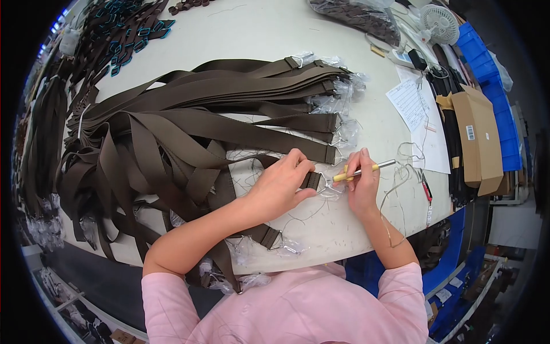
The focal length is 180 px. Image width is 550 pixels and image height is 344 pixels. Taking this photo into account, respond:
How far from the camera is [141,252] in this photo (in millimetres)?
267

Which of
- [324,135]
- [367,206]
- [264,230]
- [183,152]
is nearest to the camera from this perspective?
[183,152]

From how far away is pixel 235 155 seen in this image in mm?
337

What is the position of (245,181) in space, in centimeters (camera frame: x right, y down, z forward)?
(-6.8, 1.7, 33.4)

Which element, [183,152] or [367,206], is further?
[367,206]

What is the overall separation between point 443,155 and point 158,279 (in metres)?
0.839

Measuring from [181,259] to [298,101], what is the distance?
0.382m

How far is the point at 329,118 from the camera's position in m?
0.335

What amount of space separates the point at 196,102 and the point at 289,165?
0.222 metres

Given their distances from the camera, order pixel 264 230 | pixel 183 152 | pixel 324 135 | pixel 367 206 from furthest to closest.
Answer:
pixel 324 135 > pixel 264 230 > pixel 367 206 > pixel 183 152

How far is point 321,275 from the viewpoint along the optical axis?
0.327m

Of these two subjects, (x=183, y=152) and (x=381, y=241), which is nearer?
(x=183, y=152)

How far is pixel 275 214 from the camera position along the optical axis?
0.851 feet

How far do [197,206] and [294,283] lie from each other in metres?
0.241

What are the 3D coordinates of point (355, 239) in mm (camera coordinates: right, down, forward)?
(166, 148, 342)

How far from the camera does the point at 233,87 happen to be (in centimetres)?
32.3

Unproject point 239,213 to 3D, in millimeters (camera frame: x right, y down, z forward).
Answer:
(-58, 58, 242)

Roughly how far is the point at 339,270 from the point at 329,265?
5.1 centimetres

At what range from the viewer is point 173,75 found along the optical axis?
0.314 m

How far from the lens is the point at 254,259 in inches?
12.38

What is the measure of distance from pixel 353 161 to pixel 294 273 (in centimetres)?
26.1

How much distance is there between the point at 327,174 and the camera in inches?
13.72
